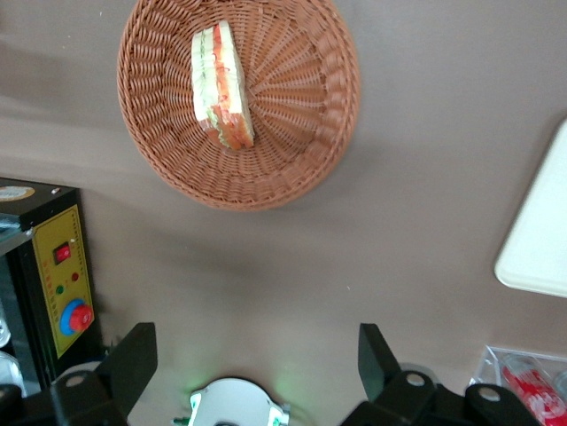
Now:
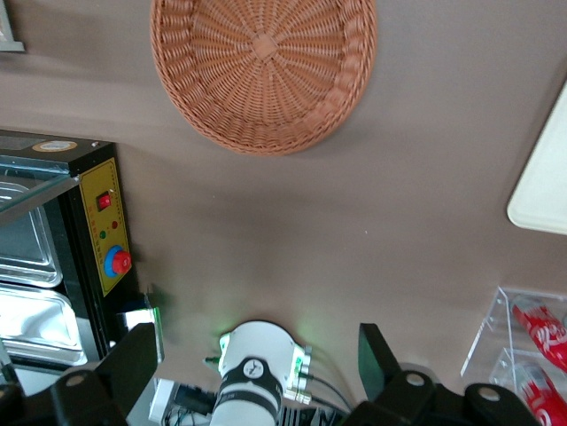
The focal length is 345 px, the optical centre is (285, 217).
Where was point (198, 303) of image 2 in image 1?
[167, 358]
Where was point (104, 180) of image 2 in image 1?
[64, 230]
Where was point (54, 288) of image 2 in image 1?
[1, 349]
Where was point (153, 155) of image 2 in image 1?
[121, 203]
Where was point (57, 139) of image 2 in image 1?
[13, 184]
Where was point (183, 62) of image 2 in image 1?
[154, 109]
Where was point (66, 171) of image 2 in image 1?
[17, 225]
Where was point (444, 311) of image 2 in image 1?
[430, 370]
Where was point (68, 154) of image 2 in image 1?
[21, 205]
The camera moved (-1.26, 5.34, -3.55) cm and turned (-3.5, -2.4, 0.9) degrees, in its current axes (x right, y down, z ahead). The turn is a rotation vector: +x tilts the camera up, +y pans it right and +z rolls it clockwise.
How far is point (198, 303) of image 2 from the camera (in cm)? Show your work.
Same point in image 1: (167, 358)
Lens distortion: small
With the camera's turn undone = (167, 358) rotated by (3.5, 2.4, -0.9) degrees = (187, 334)
Disparity in y = 334 - 303 = 31 px
Pixels from centre = 334 - 217 = 117 px
Depth = (focal length * move down - pixels from centre * move ahead) / disparity = (345 * 5.34 - 117 * (-3.55)) / 31 = (1842.3 - (-415.35)) / 31 = 2257.65 / 31 = 72.8 cm
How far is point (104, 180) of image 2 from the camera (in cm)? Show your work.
Same point in image 1: (64, 230)
Lens distortion: small
With the camera's turn undone = (64, 230) rotated by (3.5, 2.4, -0.9) degrees = (84, 212)
Disparity in y = 212 - 180 = 32 px
Pixels from centre = 212 - 217 = -5 px
Depth = (focal length * move down - pixels from centre * move ahead) / disparity = (345 * 5.34 - (-5) * (-3.55)) / 32 = (1842.3 - 17.75) / 32 = 1824.55 / 32 = 57.0 cm
